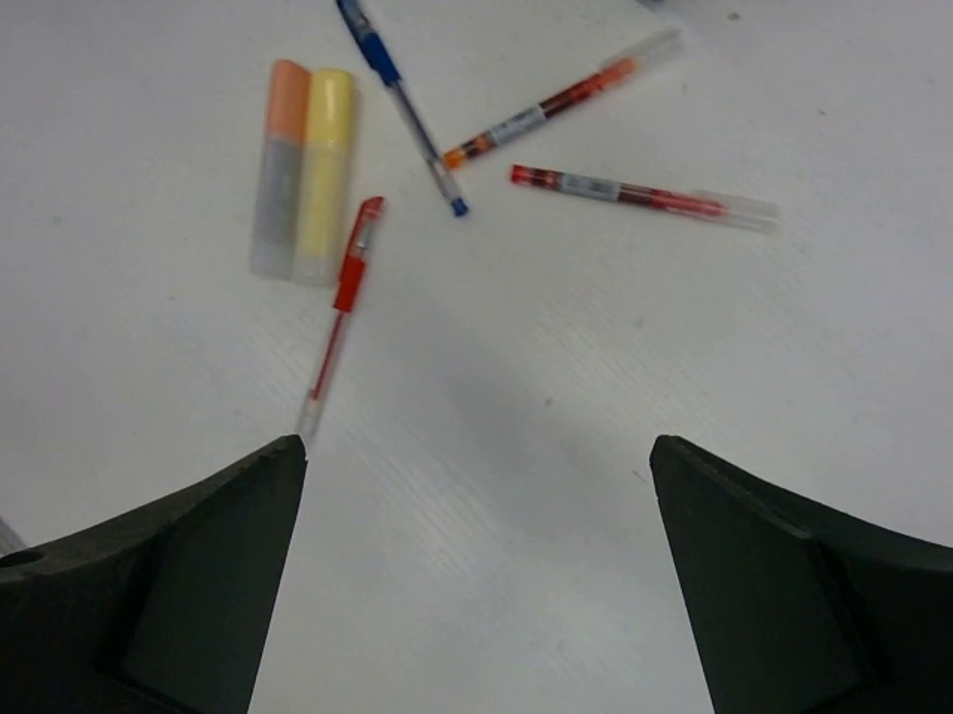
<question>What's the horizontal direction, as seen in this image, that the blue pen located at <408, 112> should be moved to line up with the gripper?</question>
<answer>right</answer>
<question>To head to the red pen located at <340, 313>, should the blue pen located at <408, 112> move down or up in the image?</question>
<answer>down</answer>
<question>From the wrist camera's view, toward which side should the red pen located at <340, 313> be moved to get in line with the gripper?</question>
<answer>right</answer>
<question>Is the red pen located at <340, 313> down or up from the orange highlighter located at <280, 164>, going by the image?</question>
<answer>down</answer>
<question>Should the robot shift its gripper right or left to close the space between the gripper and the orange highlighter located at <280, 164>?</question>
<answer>left</answer>
